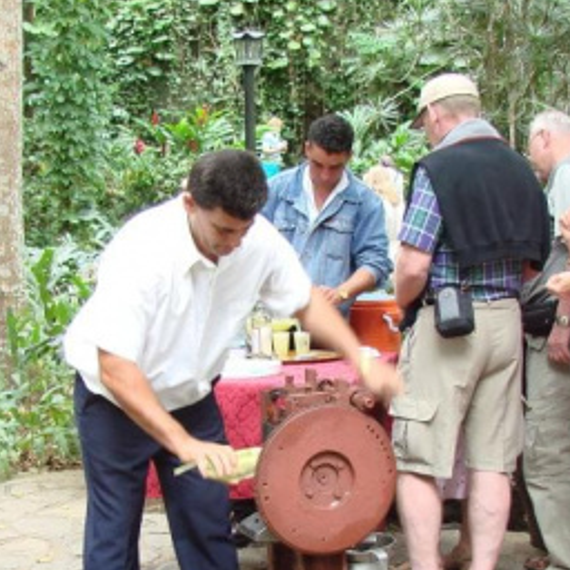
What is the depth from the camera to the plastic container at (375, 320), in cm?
635.2
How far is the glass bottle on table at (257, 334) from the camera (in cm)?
589.5
